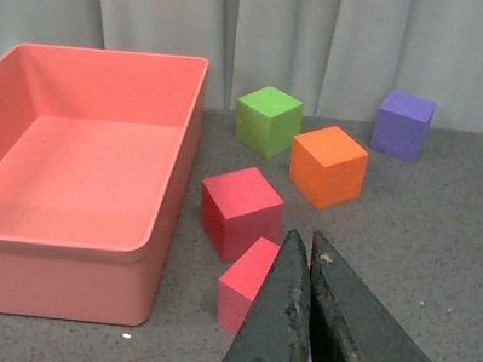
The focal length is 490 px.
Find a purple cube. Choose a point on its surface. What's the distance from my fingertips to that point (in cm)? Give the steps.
Where the fingertips would meet: at (302, 248), depth ≈ 10.2 cm
Purple cube: at (403, 120), depth ≈ 60.3 cm
Forward = object depth - fingertip depth = 60.3 - 10.2 = 50.1 cm
Right of the fingertips ≈ 17.8 cm
Down from the fingertips ≈ -6.9 cm
Total distance = sqrt(forward^2 + right^2 + down^2) = sqrt(50.1^2 + 17.8^2 + (-6.9)^2) = 53.6 cm
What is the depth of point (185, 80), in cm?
61.6
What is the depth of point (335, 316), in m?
0.074
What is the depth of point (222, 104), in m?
0.711
